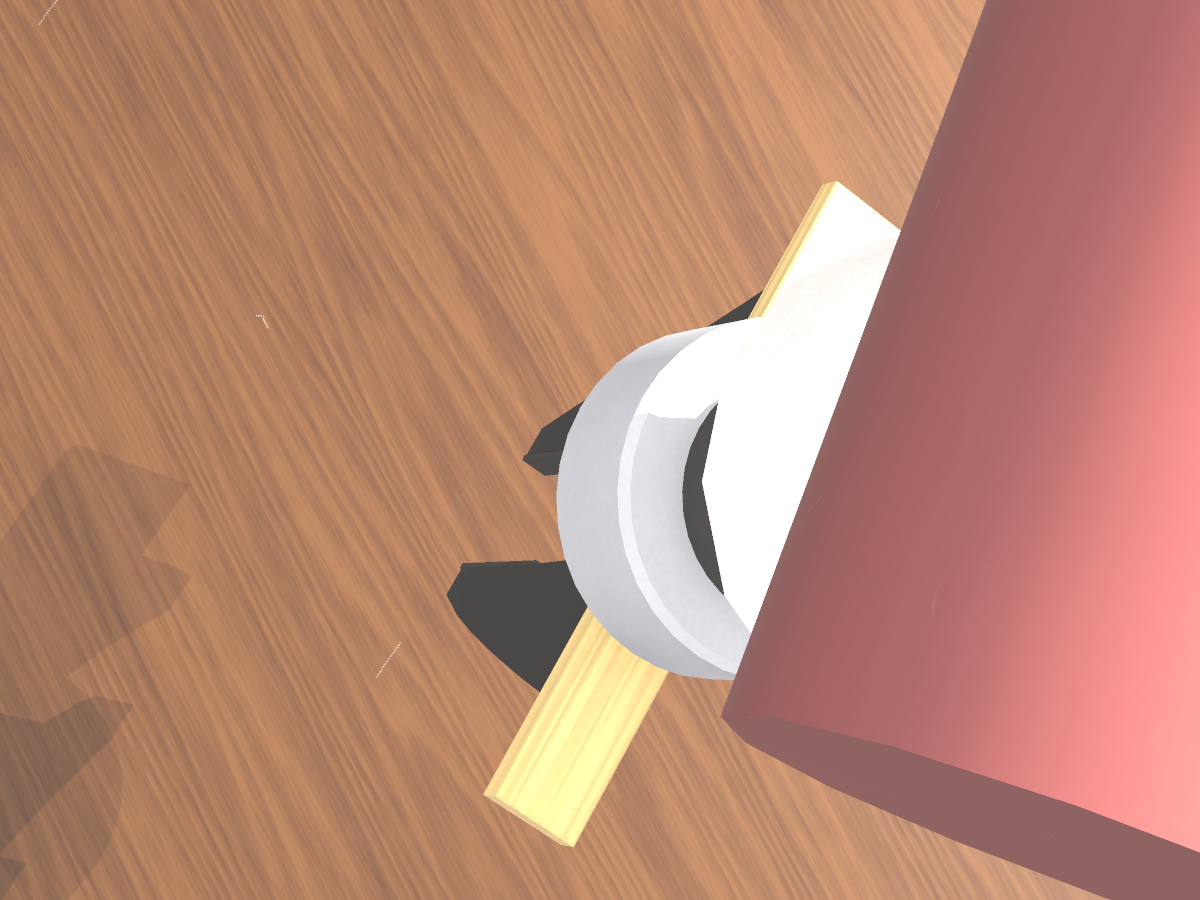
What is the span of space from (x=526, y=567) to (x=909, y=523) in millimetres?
204

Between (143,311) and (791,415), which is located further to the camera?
(143,311)

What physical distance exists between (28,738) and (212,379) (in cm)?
9.3

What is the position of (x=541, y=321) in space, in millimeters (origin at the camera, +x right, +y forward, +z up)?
(-14, 660, 30)

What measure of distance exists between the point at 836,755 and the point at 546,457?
212 mm

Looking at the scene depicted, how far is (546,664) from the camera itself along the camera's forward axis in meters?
0.479

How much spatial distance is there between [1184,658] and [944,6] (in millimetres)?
394

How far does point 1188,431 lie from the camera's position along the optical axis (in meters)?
0.308

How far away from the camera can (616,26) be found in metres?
0.673

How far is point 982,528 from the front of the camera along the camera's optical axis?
0.314m

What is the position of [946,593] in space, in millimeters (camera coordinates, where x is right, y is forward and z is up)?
(39, 313, -16)

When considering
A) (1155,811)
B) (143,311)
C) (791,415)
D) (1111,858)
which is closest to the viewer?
(1155,811)

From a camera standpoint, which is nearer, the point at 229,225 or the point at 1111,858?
the point at 1111,858

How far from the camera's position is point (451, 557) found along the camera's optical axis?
65.0 centimetres

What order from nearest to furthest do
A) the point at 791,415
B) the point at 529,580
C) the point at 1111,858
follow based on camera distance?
1. the point at 1111,858
2. the point at 791,415
3. the point at 529,580

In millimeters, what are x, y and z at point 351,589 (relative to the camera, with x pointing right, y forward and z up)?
(-57, 649, -32)

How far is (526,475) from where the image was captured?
654 millimetres

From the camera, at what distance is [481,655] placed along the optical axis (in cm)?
64.6

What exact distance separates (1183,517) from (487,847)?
0.354 metres

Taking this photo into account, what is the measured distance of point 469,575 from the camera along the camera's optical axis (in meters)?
0.543

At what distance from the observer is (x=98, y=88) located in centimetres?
67.0

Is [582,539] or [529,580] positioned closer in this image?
[582,539]

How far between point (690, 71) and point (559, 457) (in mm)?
161
